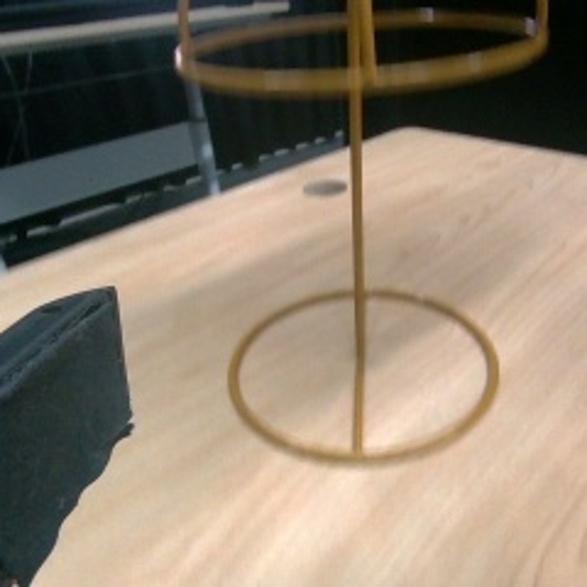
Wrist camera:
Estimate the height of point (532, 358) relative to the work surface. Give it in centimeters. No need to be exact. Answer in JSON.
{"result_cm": 0}

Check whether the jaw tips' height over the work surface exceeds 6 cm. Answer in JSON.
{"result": true}

